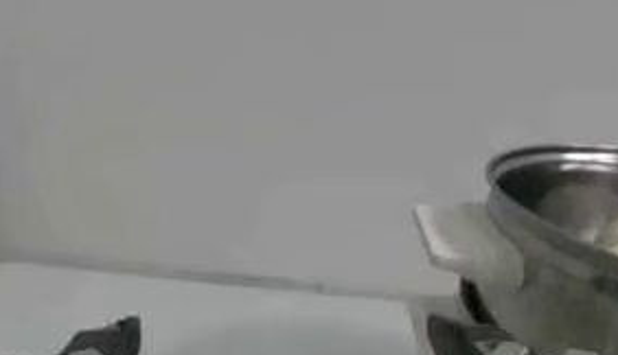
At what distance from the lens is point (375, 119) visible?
0.729 metres

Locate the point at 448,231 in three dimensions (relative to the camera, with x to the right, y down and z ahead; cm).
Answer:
(7.4, 2.9, 40.2)

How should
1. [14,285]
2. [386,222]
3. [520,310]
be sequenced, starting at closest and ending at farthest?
[520,310] → [14,285] → [386,222]

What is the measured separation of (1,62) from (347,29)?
0.348 m

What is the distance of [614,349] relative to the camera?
1.065 ft

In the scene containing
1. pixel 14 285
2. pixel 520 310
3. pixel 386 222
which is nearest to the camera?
pixel 520 310

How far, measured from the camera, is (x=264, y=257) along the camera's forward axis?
2.519 ft

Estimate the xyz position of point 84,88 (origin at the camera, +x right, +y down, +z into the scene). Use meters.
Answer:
(-0.228, -0.090, 0.713)

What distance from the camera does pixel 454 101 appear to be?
0.726m

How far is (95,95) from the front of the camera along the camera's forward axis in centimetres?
71.6

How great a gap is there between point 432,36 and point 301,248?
0.253m

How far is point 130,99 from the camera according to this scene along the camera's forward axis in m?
0.718

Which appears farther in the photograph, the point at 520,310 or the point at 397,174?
the point at 397,174

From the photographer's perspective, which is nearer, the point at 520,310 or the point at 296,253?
the point at 520,310

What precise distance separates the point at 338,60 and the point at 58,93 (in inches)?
11.20

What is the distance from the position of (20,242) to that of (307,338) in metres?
0.332

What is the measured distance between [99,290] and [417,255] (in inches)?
12.94

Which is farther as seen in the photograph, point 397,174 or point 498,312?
point 397,174

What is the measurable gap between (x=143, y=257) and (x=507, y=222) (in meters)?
0.477

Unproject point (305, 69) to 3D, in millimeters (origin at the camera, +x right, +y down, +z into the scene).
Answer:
(-5, -106, 712)

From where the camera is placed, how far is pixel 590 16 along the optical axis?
0.706 meters

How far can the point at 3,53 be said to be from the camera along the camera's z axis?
0.701 metres

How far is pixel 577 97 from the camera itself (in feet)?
2.390
